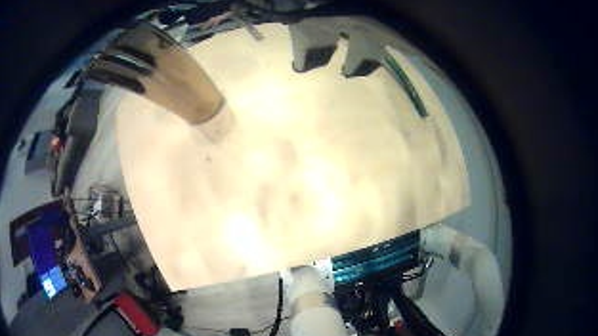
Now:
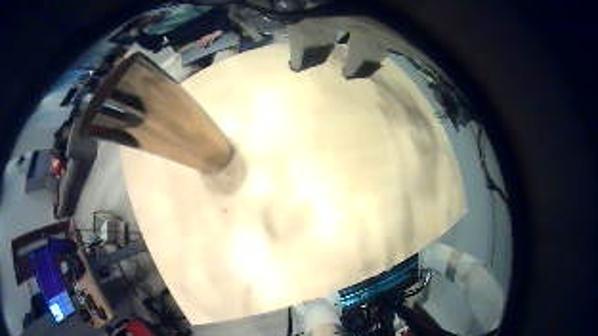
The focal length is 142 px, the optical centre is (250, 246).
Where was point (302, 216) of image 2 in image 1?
[294, 170]
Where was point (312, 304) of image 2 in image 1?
[299, 271]
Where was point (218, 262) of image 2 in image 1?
[202, 217]
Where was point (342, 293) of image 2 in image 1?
[337, 264]
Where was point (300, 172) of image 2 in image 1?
[294, 126]
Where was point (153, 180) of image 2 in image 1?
[147, 137]
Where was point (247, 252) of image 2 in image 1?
[233, 207]
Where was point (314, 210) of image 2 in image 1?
[307, 165]
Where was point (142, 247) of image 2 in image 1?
[134, 218]
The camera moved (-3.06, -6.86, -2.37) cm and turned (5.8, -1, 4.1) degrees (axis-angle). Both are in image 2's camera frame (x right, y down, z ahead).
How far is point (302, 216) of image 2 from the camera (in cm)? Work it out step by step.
Match in image 1: (294, 170)
Lens distortion: too large to triangulate
Estimated depth ≈ 29.6 cm
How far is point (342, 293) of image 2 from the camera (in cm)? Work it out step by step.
Match in image 1: (337, 264)
Lens distortion: too large to triangulate
Estimated depth ≈ 37.3 cm
